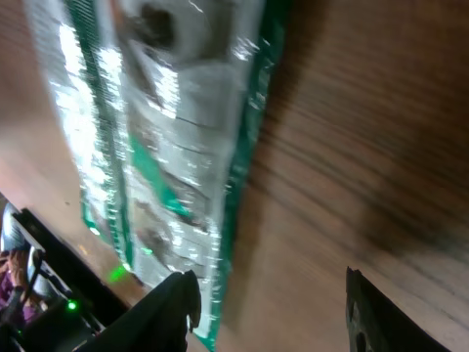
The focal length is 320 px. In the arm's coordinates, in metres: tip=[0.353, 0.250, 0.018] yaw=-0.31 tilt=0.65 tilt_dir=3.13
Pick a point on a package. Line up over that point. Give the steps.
Package: at (159, 65)
Spot straight below the gripper: (307, 240)
Gap right in the picture ≈ -0.040 m
Gap up in the picture ≈ 0.059 m
Picture right, in the arm's axes = (cos(yaw), sin(yaw)) = (cos(-0.31), sin(-0.31)) = (0.952, -0.305)
Picture up, in the arm's axes = (-sin(yaw), cos(yaw)) = (0.305, 0.952)
Move = gap right * picture right + gap up * picture up = -0.040 * (0.952, -0.305) + 0.059 * (0.305, 0.952) = (-0.020, 0.068) m
Goal = tip + move = (0.353, 0.250) + (-0.020, 0.068) = (0.333, 0.318) m
Length of the move = sqrt((-0.020)^2 + 0.068^2) = 0.071 m
Lined up before moving (within 0.02 m)? 0.071 >= 0.02, so no
